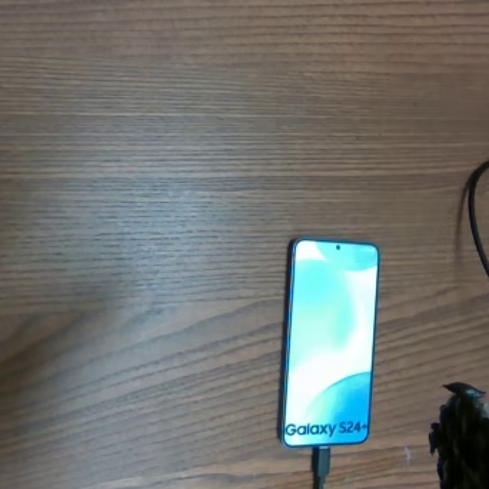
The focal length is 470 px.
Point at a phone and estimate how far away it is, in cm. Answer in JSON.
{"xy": [332, 300], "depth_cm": 35.4}
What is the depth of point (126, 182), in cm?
32.1
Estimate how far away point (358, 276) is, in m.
0.360
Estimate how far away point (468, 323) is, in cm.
40.0
